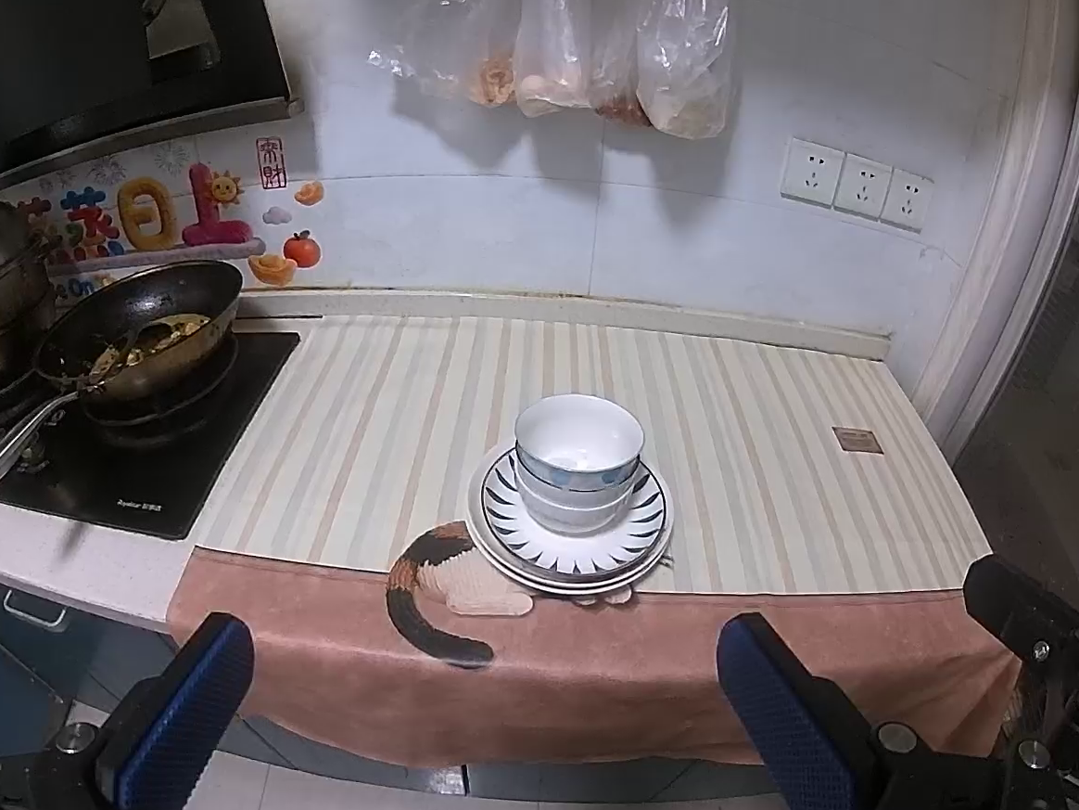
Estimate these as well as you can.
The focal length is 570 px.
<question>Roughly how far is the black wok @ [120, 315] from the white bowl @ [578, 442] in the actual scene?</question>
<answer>I'd say 28.0 inches.</answer>
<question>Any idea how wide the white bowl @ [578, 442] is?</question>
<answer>Close to 4.5 inches.</answer>
